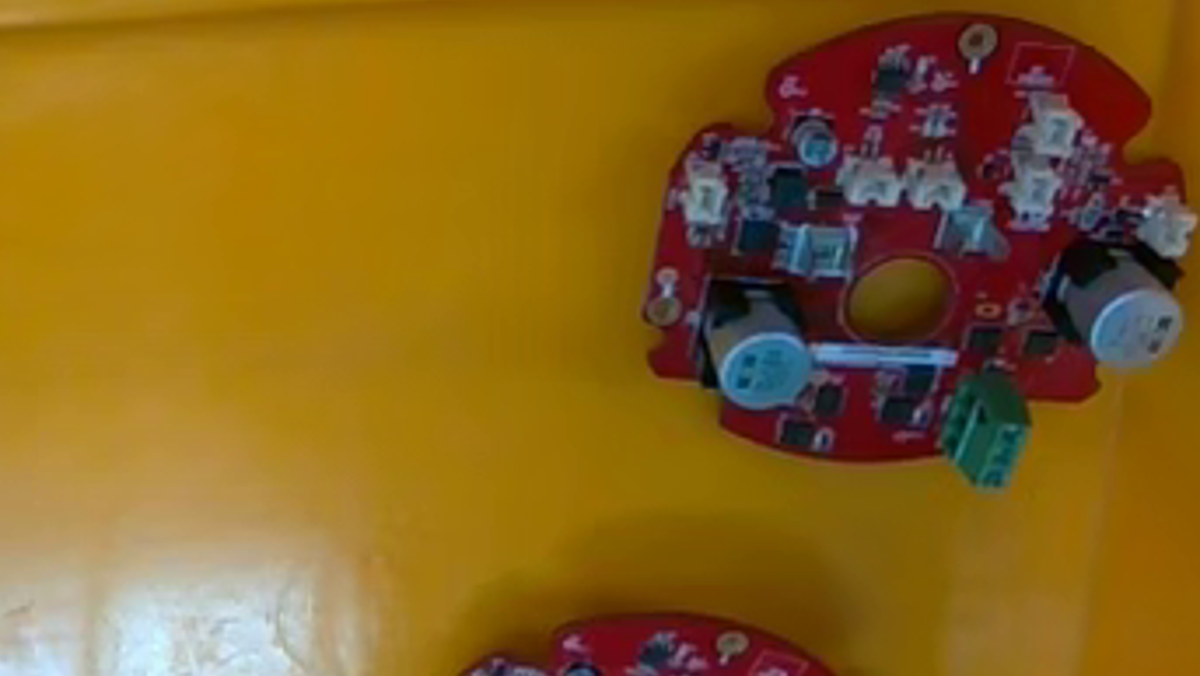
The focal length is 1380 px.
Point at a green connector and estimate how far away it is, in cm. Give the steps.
Pixel: (988, 429)
Edge pixels: (966, 473), (1007, 377)
Size in pixels = √((1007 - 966)² + (473 - 377)²) = 104 px
Physical size ≈ 1.9 cm
Distance = focal length × physical size / size in pixels = 1380 × 1.9 / 104 = 25.2 cm
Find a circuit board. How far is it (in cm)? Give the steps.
Pixel: (988, 155)
Edge pixels: (657, 328), (1124, 158)
Size in pixels = √((1124 - 657)² + (328 - 158)²) = 497 px
Physical size ≈ 8.4 cm
Distance = focal length × physical size / size in pixels = 1380 × 8.4 / 497 = 23.3 cm
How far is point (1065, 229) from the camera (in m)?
0.239
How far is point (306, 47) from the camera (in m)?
0.234
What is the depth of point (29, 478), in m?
0.263
